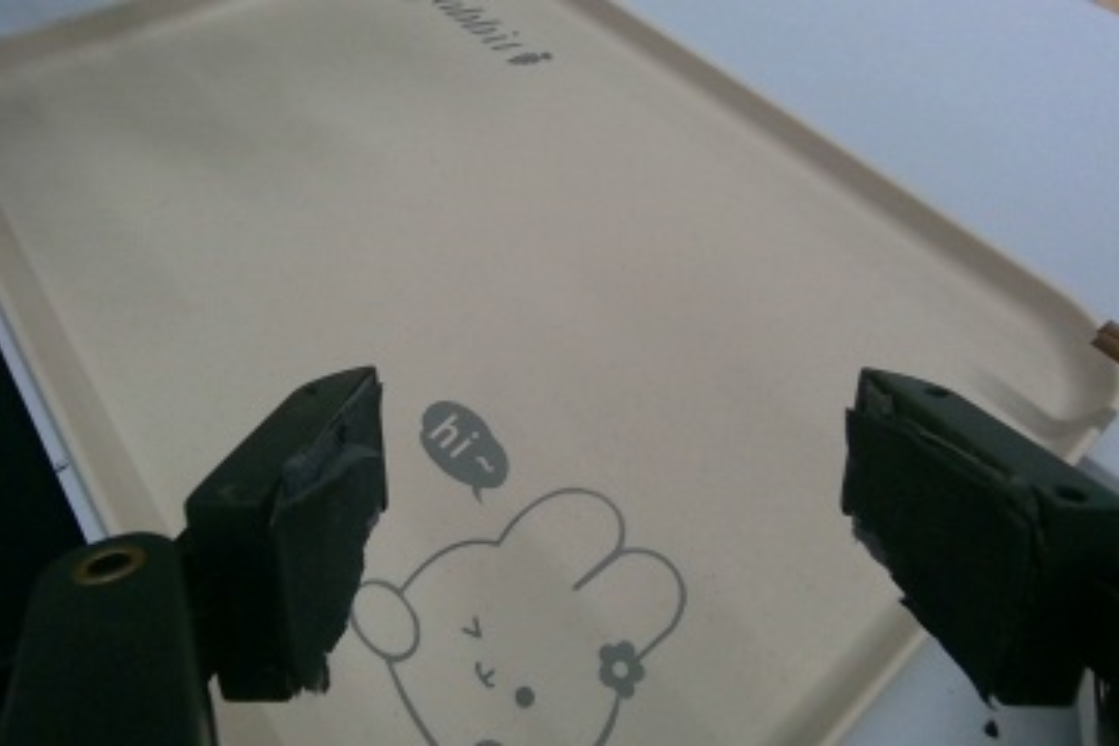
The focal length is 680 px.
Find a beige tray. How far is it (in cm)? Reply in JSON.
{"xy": [281, 194], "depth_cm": 24.9}
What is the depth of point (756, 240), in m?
0.24
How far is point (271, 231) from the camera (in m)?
0.24
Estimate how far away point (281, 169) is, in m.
0.26
